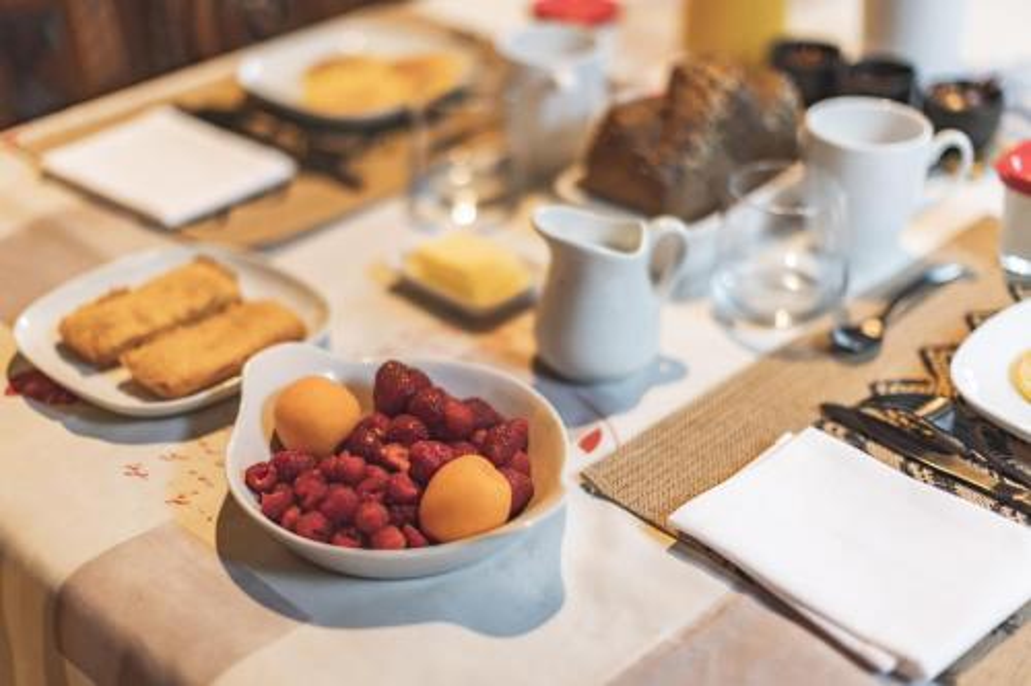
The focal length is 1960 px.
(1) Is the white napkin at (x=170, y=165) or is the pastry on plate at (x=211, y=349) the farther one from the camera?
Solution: The white napkin.
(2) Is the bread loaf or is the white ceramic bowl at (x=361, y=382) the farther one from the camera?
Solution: The bread loaf.
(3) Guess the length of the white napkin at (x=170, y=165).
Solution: 177 millimeters.
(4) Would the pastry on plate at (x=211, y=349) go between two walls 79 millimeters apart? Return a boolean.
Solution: True
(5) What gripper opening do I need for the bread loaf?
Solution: 92 millimeters.
